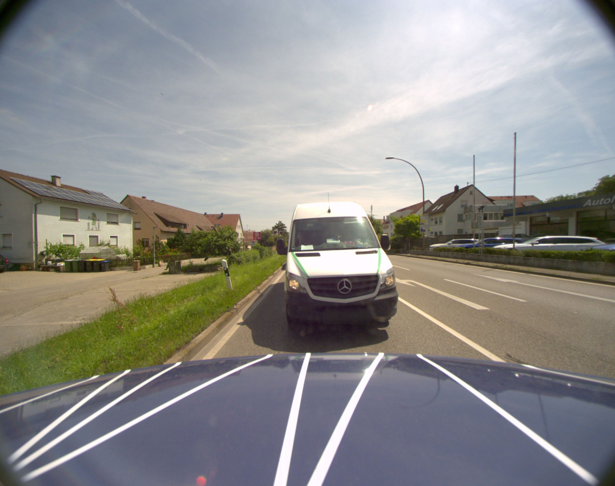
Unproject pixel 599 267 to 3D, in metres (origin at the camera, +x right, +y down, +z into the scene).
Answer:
(10.56, 0.81, 7.84)

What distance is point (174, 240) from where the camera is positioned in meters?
35.3

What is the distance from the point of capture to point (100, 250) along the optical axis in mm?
20998

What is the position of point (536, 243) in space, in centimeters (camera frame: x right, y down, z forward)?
(1346, -12, 1277)

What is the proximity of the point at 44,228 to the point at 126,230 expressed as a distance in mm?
8895

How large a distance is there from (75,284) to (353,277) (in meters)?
18.7

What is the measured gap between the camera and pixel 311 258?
404cm

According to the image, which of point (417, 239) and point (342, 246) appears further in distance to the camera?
point (417, 239)

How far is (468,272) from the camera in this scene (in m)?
10.5

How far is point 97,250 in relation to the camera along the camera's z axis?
844 inches

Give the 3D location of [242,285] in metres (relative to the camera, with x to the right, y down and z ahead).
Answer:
(-2.32, 1.38, 7.52)

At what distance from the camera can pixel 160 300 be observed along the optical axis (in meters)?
7.49

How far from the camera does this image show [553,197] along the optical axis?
4276 cm

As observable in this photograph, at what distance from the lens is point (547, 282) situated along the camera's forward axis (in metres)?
7.77

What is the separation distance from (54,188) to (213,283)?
1115 inches

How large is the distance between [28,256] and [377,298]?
30.6 meters

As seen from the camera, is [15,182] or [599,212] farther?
[15,182]

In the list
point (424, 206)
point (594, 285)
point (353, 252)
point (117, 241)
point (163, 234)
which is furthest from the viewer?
point (424, 206)

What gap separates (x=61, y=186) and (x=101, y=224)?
5340mm

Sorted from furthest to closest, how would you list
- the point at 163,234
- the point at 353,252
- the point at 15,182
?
the point at 163,234 → the point at 15,182 → the point at 353,252

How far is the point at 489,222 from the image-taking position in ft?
117

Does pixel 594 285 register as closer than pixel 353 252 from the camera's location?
No

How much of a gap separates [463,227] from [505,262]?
34.4m
